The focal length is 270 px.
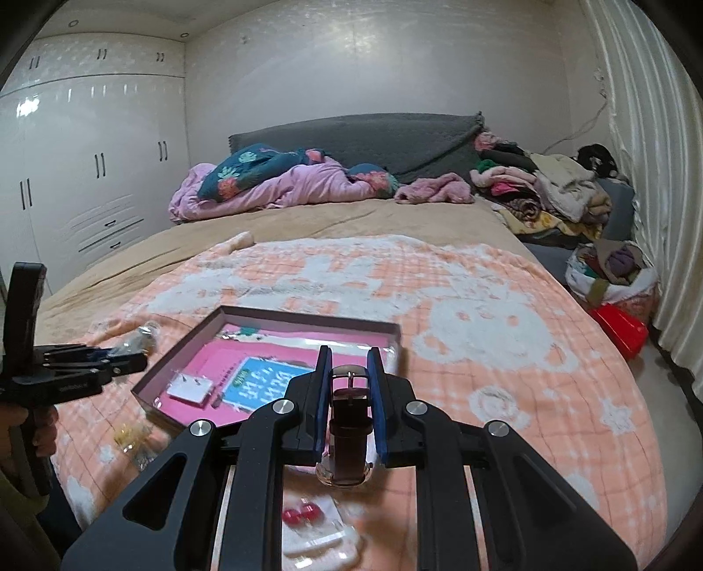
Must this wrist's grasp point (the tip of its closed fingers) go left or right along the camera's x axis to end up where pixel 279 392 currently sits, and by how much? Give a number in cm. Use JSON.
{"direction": "left", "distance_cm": 8.4}

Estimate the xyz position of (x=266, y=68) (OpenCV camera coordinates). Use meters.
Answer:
(-0.776, -2.057, 1.807)

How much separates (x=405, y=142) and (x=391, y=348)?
185.9 cm

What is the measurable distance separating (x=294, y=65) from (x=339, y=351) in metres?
2.552

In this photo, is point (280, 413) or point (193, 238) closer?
point (280, 413)

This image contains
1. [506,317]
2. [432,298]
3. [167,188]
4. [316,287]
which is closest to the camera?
[506,317]

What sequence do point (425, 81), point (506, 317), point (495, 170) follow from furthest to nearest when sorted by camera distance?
point (425, 81)
point (495, 170)
point (506, 317)

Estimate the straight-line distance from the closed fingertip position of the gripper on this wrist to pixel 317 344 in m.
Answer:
0.260

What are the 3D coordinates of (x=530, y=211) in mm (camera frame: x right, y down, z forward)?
(1007, -430, 1214)

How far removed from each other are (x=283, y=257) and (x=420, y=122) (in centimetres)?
170.1

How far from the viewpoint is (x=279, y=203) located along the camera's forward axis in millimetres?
1492

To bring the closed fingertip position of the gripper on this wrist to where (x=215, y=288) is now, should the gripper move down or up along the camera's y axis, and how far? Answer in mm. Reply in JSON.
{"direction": "up", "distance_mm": 37}

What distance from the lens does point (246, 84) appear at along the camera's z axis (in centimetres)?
190.5

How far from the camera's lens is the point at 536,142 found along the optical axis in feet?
4.959

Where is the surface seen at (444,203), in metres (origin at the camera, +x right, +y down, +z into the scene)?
(0.501, -0.448, 1.305)

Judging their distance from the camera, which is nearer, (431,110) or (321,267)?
(321,267)

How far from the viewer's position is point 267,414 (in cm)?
6.6

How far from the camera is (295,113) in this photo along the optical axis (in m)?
1.976

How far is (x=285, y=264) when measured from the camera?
0.669m

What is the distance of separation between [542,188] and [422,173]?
88.3 centimetres

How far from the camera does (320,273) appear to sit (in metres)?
0.613

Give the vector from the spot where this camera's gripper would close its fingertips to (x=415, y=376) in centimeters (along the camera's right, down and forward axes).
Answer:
(8.0, 7.1, 18.3)

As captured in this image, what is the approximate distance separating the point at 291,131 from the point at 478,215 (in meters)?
1.701

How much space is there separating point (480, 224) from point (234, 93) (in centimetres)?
256.9

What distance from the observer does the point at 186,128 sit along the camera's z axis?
7.263ft

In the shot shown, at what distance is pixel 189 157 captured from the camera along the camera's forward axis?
7.794 ft

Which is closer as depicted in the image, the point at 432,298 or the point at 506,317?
the point at 506,317
